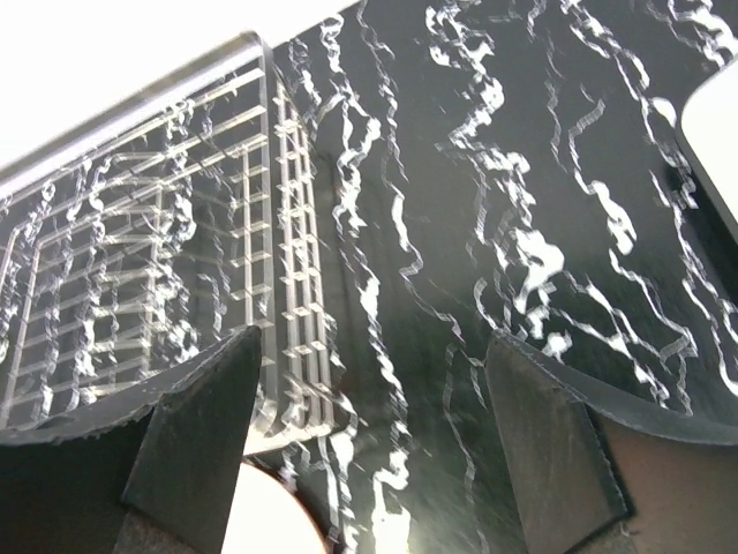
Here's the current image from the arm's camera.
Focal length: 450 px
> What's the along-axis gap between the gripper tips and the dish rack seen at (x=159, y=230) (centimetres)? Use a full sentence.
The approach depth from the fingertips to the dish rack seen at (x=159, y=230) is about 27.5 cm.
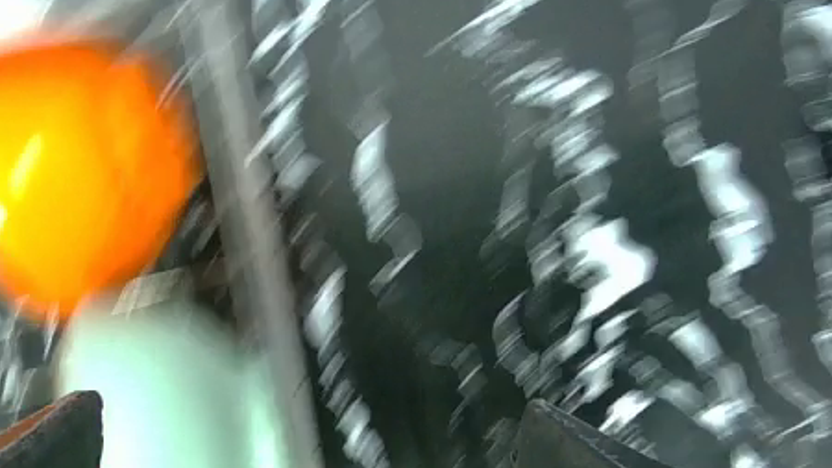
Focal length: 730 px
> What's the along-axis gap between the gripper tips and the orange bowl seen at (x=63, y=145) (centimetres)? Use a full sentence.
The approach depth from the fingertips to the orange bowl seen at (x=63, y=145) is about 11.9 cm.
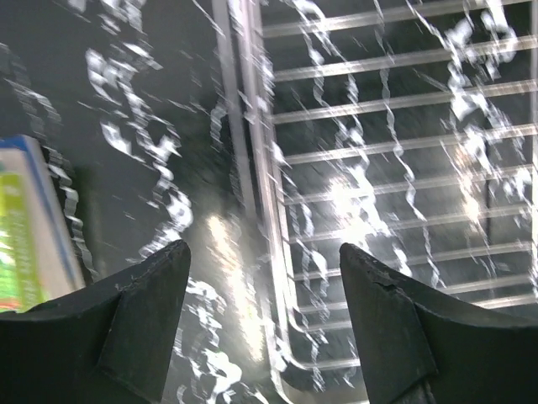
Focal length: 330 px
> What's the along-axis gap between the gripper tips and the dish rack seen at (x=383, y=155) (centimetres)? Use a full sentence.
The approach depth from the fingertips to the dish rack seen at (x=383, y=155) is about 12.1 cm.
